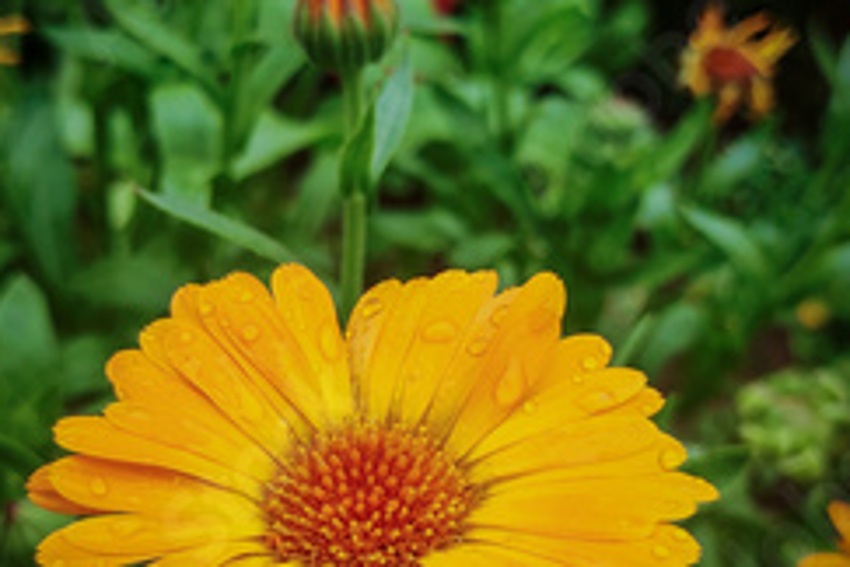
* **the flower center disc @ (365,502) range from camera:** 21 cm.
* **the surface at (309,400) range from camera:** 21 cm.
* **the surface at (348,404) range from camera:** 22 cm.
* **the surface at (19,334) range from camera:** 28 cm.
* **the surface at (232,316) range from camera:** 20 cm.
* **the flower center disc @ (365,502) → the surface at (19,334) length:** 9 cm.
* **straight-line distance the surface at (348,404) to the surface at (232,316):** 2 cm.
